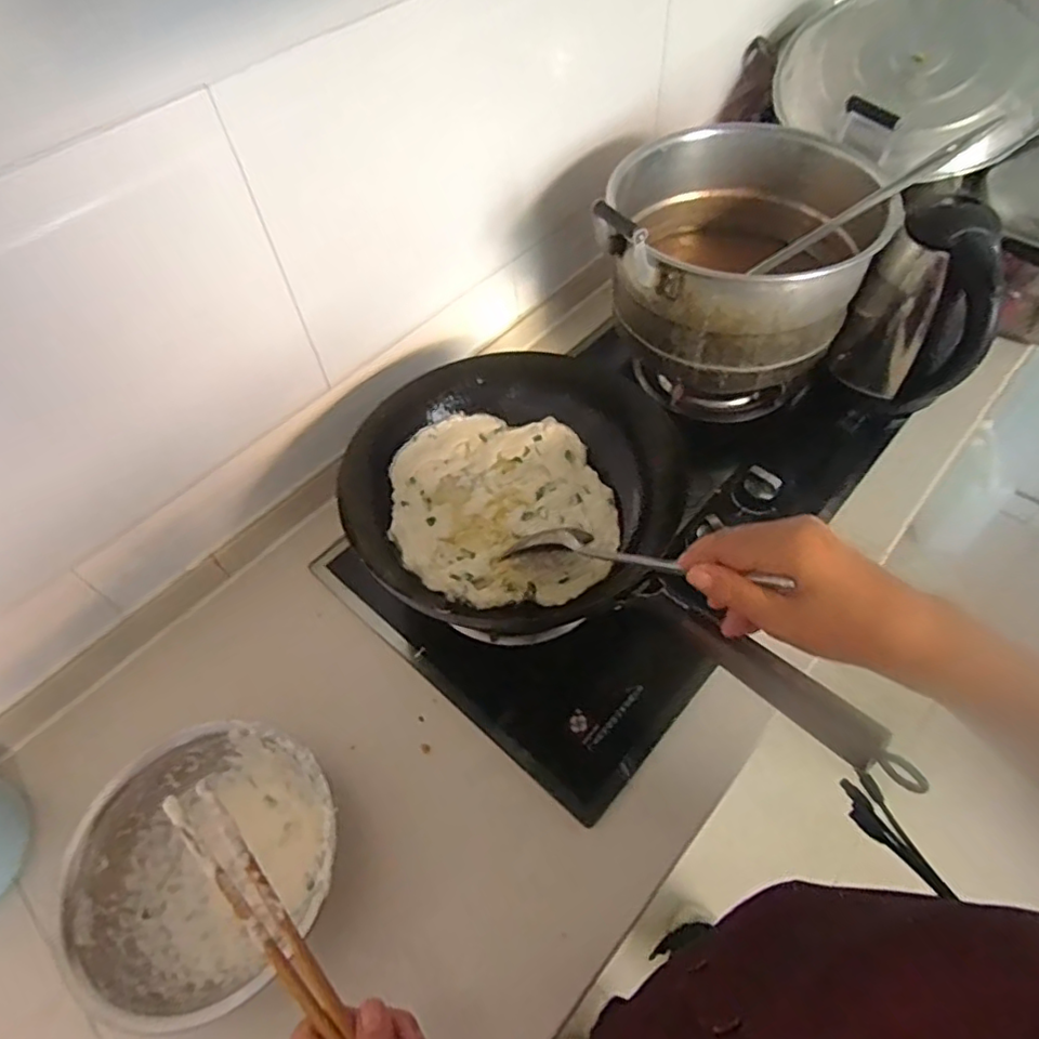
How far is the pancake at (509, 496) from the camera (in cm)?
66.2
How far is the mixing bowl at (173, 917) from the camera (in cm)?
53.8
